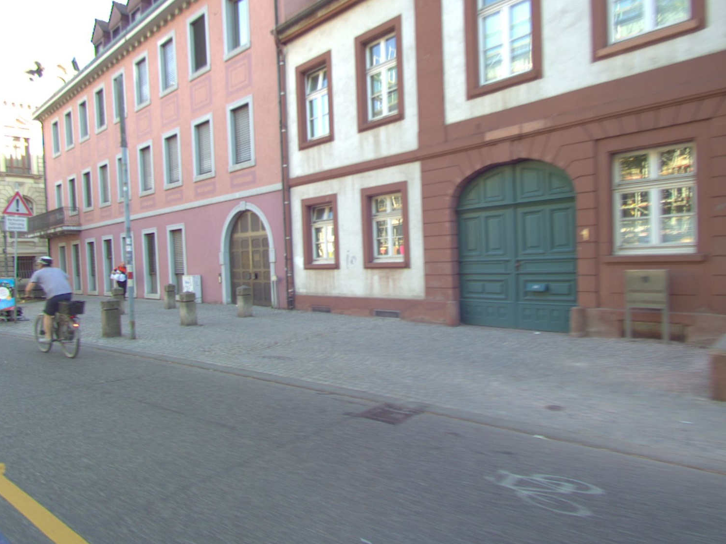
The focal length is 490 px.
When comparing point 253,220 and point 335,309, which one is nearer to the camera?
point 335,309

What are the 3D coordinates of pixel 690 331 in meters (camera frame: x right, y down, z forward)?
(4.93, 0.87, 7.47)

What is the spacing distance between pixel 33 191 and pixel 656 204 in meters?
45.2

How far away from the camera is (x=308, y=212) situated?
13.7 metres

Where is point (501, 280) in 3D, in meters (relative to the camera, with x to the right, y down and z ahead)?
(2.78, 0.16, 9.83)

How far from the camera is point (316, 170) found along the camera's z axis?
1330 centimetres

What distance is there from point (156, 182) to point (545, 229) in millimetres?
16282

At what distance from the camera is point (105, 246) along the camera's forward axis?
24.2 meters

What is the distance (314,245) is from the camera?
45.2 ft

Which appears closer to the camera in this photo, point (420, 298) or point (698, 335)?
point (698, 335)

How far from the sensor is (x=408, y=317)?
11.2 metres

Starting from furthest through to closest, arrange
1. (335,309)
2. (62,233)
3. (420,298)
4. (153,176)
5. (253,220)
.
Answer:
1. (62,233)
2. (153,176)
3. (253,220)
4. (335,309)
5. (420,298)

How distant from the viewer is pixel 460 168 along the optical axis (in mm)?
10082

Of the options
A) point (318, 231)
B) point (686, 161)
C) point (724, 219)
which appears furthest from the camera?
point (318, 231)

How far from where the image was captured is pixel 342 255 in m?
12.7

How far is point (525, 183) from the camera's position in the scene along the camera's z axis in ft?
30.8

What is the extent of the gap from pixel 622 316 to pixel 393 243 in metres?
5.25

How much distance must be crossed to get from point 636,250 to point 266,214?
1018cm

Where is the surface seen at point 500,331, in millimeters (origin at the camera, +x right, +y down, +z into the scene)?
(2711, 1135, 9687)

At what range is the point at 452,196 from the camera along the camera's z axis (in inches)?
403

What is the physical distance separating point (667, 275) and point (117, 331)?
10456 mm

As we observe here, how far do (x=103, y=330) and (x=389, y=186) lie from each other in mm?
7900

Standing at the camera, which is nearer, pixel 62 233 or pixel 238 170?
pixel 238 170
